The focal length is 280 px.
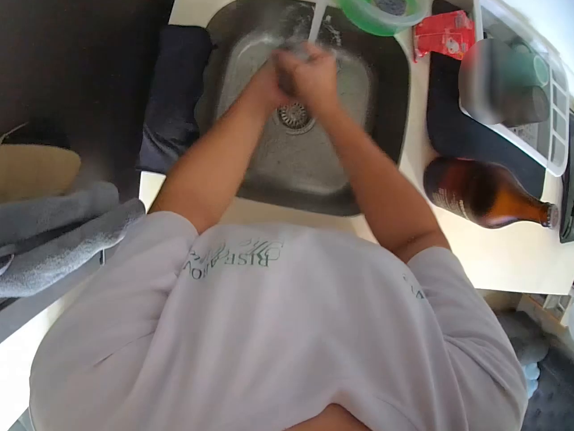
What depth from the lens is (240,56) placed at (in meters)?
0.57

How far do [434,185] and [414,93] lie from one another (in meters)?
0.17

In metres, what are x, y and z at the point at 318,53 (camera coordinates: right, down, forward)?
(0.052, -0.224, 0.337)

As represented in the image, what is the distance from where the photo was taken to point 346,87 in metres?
0.64

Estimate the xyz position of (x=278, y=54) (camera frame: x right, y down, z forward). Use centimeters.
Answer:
(-0.4, -22.8, 34.4)

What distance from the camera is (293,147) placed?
2.108ft

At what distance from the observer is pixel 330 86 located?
0.34 m

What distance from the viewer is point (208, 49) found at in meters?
0.43

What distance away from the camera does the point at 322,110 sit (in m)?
0.35

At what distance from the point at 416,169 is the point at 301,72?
0.26 metres

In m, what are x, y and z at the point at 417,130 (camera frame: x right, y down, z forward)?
(0.236, -0.145, 0.433)

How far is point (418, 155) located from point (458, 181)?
106mm

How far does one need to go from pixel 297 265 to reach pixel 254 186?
44.7cm

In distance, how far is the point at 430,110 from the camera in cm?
42.2

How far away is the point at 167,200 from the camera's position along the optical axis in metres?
0.30

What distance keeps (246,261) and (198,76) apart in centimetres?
38.3

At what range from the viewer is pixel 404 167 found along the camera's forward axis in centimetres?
45.2
